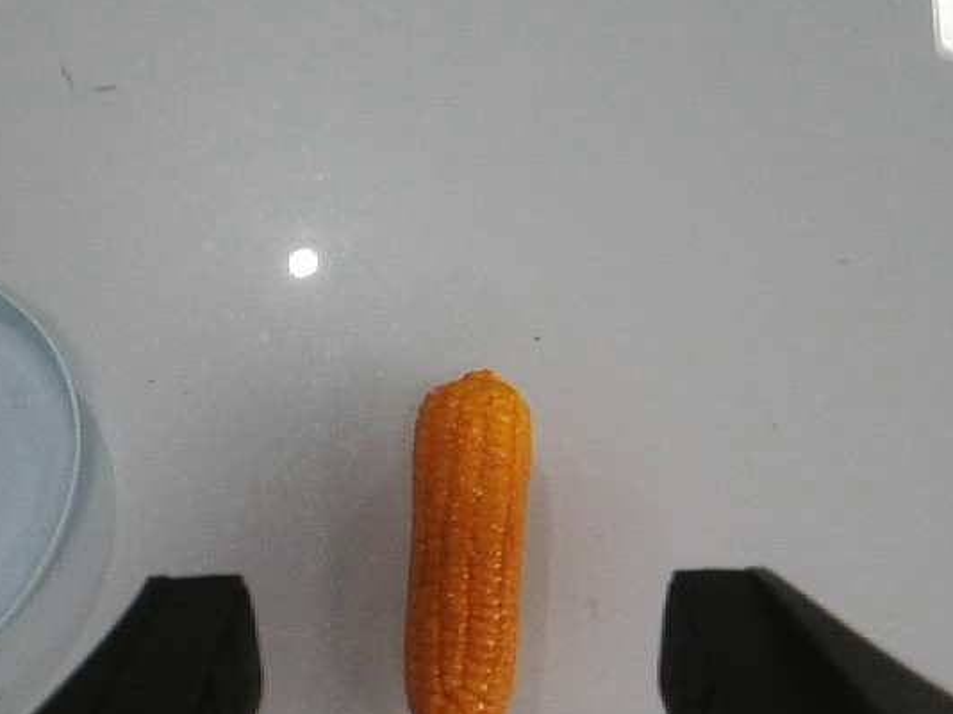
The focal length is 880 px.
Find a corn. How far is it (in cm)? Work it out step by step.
Location: (473, 423)
Opposite edges: (410, 567), (519, 572)
Size in the image = √((519 - 410)² + (572 - 567)²) = 109 px
Real size ≈ 3.8 cm
Depth = focal length · real size / size in the image = 880 · 3.8 / 109 = 30.7 cm
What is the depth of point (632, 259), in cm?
38.4
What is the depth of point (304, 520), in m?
0.347
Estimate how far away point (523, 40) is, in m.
0.430
